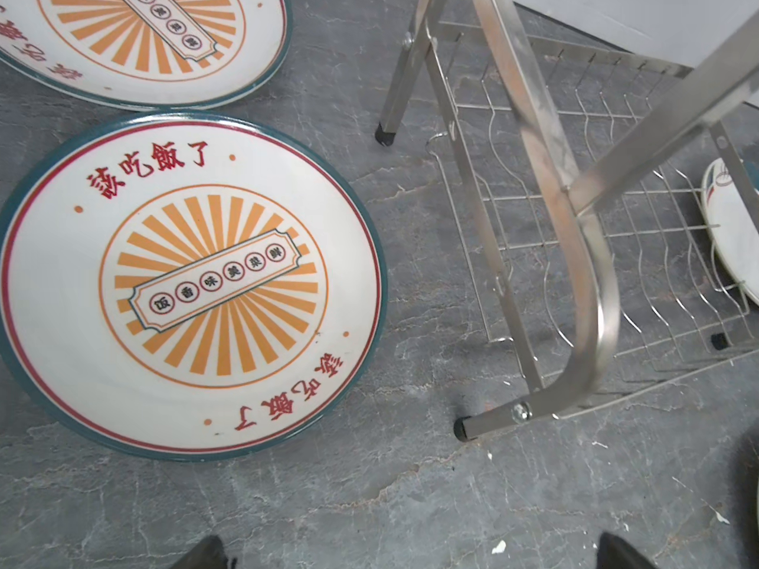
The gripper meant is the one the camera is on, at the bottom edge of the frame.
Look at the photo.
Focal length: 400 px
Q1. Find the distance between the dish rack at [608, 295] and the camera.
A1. 15.1 cm

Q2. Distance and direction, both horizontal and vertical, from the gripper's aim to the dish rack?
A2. 7.6 cm right / 3.0 cm up

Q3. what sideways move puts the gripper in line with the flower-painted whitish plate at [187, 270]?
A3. 13.3 cm left

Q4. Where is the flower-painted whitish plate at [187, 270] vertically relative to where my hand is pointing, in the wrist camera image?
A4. 1.0 cm up

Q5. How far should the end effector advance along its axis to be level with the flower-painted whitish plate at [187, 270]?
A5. 16.6 cm

